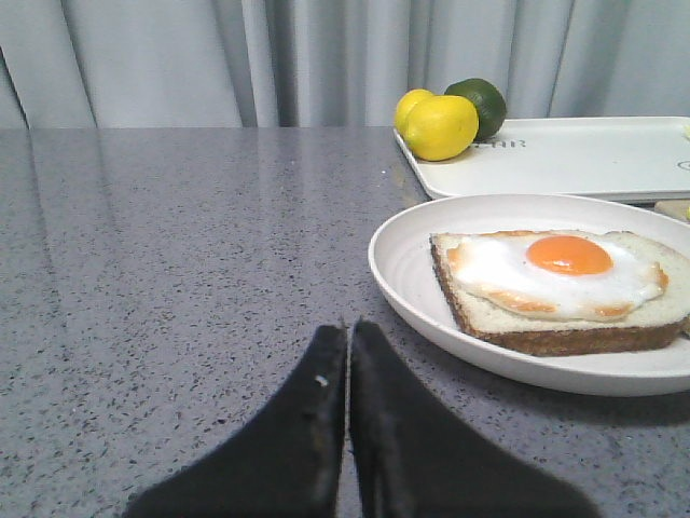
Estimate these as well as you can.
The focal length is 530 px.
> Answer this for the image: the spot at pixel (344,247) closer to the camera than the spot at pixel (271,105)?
Yes
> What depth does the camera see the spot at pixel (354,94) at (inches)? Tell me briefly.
I'd estimate 28 in.
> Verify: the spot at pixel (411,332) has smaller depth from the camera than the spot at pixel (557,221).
Yes
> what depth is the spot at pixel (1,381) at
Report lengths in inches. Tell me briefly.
I'd estimate 9 in.
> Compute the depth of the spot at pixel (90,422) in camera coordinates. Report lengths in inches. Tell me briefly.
Looks like 8 in.
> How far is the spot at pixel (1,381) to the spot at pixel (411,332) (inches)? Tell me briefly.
About 7 in, straight-line.
